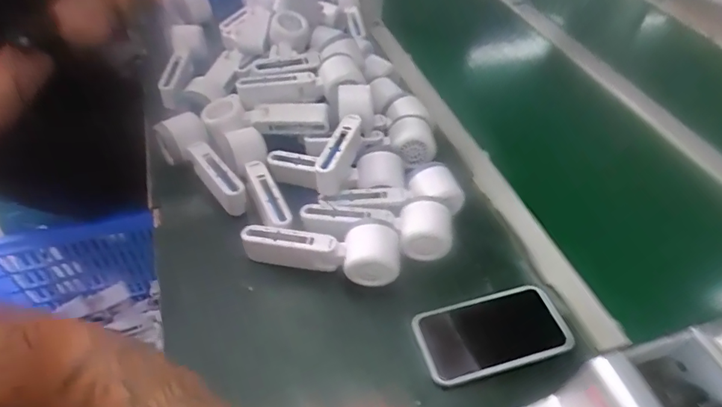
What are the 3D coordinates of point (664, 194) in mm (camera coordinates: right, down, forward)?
(456, -14, 695)

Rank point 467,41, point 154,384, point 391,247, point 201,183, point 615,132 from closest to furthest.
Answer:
point 154,384
point 391,247
point 201,183
point 615,132
point 467,41

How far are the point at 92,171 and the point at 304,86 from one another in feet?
1.685

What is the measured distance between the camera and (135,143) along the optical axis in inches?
31.28

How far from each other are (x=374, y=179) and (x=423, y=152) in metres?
0.077

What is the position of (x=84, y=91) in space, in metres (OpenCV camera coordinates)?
(-0.402, -0.162, 0.673)

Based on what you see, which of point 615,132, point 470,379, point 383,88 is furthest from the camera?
point 615,132

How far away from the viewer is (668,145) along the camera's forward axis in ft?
2.247

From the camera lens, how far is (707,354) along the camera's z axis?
1.035 feet

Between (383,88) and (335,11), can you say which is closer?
(383,88)

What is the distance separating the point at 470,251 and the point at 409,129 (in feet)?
0.555

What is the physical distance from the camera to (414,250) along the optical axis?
1.650ft

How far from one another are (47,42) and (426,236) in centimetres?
53.3

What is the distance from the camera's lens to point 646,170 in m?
0.702

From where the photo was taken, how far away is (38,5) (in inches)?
20.98

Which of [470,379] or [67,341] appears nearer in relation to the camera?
[67,341]

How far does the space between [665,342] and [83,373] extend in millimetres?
378

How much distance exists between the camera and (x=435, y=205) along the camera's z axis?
1.687ft

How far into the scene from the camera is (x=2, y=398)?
9.82 inches

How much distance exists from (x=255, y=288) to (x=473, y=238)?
245mm

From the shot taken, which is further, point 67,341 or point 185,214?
point 185,214

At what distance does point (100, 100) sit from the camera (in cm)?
69.1

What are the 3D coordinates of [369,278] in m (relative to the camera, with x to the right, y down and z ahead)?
(0.009, 0.077, 0.477)
